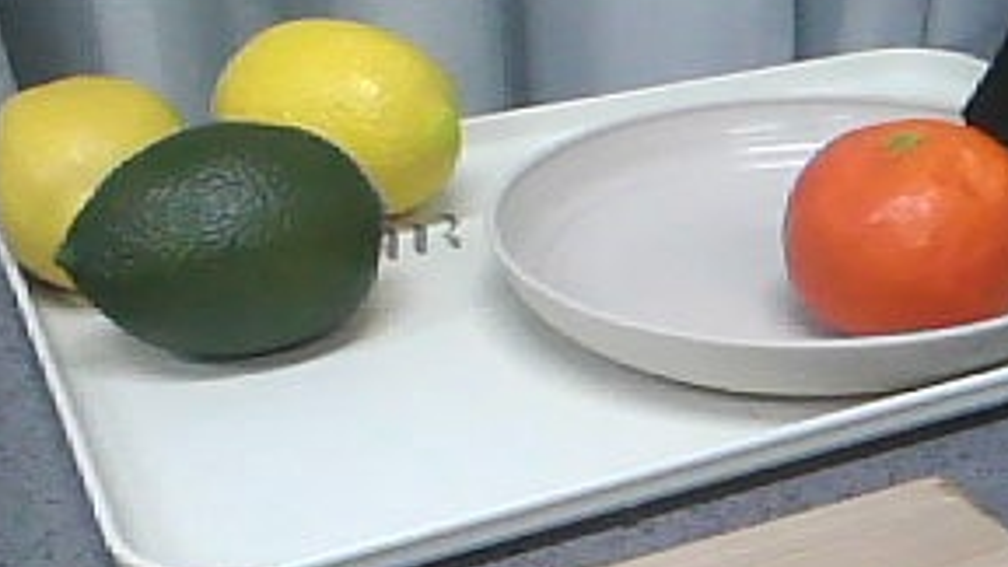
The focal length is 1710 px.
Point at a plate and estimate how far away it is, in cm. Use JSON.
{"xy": [635, 236], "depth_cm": 57.4}
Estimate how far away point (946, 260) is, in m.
0.456
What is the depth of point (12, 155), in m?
0.508
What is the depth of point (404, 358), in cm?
49.8
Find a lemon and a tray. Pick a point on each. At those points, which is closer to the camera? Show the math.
Lemon: at (337, 78), depth ≈ 54.4 cm
Tray: at (449, 428), depth ≈ 46.1 cm
Depths: 46.1 < 54.4
Answer: tray
